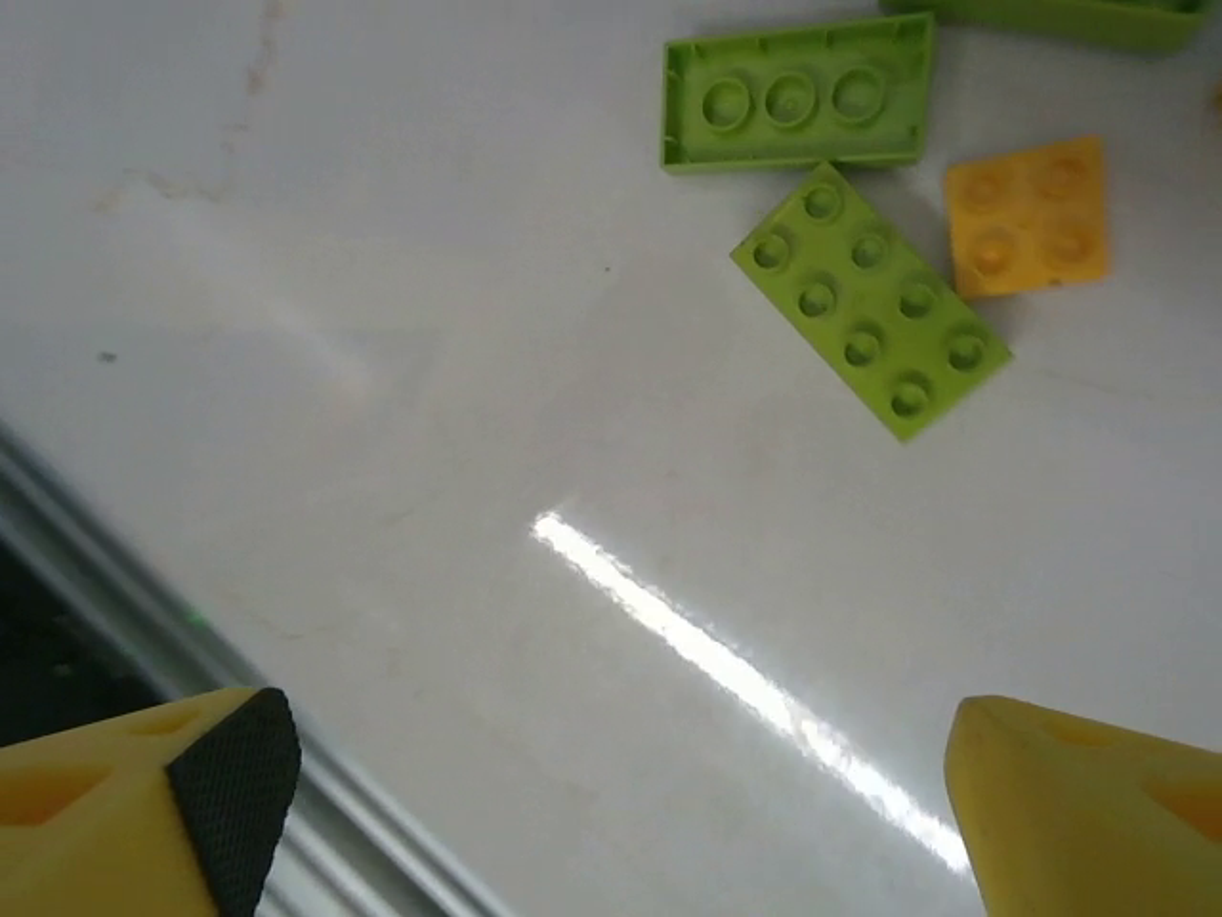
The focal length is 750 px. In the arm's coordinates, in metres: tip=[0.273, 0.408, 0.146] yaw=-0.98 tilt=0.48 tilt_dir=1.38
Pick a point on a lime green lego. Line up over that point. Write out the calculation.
Lime green lego: pixel (833, 266)
Going straight down, the gripper lands at: (772, 519)
Offset right in the image ≈ 0.015 m
Offset up in the image ≈ 0.067 m
Image right, in the arm's axes = (cos(yaw), sin(yaw)) = (cos(-0.98), sin(-0.98)) = (0.557, -0.830)
Image up, in the arm's axes = (-sin(yaw), cos(yaw)) = (0.830, 0.557)
Move = offset right × image right + offset up × image up = 0.015 × (0.557, -0.830) + 0.067 × (0.830, 0.557) = (0.064, 0.025) m
New position = tip + move = (0.273, 0.408) + (0.064, 0.025) = (0.337, 0.433) m
Length of the move = √(0.064² + 0.025²) = 0.069 m
Lined up already (within 0.02 m)? 0.069 ≥ 0.02, so no
